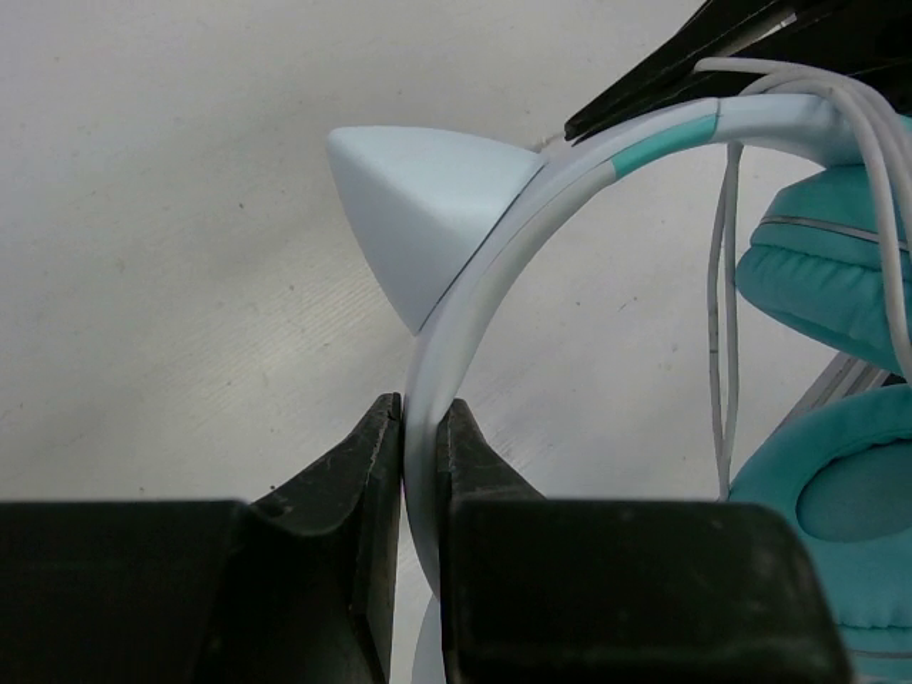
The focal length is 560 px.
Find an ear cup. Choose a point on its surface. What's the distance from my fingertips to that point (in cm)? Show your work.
Where the fingertips would meet: at (425, 410), depth ≈ 14.9 cm
Ear cup: at (808, 271), depth ≈ 12.5 cm
Forward = object depth - fingertip depth = 12.5 - 14.9 = -2.4 cm
Right of the fingertips ≈ 8.8 cm
Down from the fingertips ≈ -3.4 cm
Straight-line distance = √(forward² + right² + down²) = √((-2.4)² + 8.8² + (-3.4)²) = 9.7 cm
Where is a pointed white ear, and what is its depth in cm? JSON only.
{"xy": [425, 193], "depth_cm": 11.7}
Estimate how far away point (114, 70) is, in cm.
30.6
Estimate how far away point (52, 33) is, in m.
0.298
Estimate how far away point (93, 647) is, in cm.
2.9
